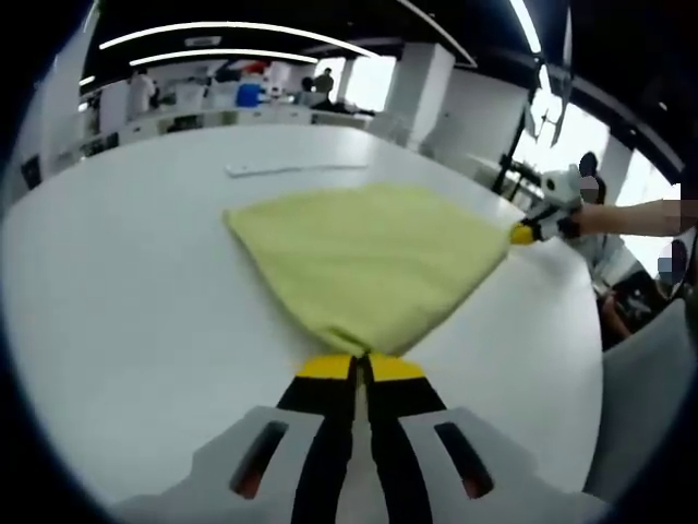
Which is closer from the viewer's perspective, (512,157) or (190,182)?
(190,182)

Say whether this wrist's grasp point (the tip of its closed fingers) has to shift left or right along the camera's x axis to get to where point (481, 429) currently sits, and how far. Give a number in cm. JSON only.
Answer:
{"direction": "right", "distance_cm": 4.1}

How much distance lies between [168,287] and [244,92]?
7.908 feet

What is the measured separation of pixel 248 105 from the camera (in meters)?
1.75

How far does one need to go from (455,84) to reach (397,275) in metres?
5.54

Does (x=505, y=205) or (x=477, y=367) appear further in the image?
(x=505, y=205)

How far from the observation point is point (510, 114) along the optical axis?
10.366ft

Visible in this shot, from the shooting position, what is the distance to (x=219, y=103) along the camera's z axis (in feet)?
5.03

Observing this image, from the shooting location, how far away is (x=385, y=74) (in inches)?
167.31

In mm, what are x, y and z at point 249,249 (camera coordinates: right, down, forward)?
(-95, -6, 186)

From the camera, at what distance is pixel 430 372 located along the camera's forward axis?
0.14m

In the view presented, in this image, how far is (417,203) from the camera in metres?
0.35

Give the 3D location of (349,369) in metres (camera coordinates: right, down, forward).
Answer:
(-0.004, 0.049, 0.093)

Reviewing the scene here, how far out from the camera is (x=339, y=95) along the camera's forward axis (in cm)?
523.8

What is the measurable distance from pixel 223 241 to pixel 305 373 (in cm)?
16.2

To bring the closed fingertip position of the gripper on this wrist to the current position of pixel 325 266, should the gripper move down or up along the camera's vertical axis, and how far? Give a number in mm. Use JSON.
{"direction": "up", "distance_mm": 42}

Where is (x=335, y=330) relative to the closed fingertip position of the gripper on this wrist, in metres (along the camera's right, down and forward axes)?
(-0.012, -0.004, 0.016)

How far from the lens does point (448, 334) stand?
0.548 feet

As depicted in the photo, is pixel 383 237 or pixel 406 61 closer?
pixel 383 237

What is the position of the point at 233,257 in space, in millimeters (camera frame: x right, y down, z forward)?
(-108, 0, 182)

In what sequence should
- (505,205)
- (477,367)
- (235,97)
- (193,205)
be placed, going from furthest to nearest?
(235,97) → (505,205) → (193,205) → (477,367)

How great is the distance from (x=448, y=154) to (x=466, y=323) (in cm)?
500.2

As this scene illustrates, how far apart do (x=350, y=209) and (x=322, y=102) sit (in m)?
2.77

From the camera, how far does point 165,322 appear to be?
0.372ft

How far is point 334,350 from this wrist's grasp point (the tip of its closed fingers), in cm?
1.9

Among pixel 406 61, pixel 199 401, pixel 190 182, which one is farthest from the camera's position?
pixel 406 61

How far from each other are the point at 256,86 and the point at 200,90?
600 mm
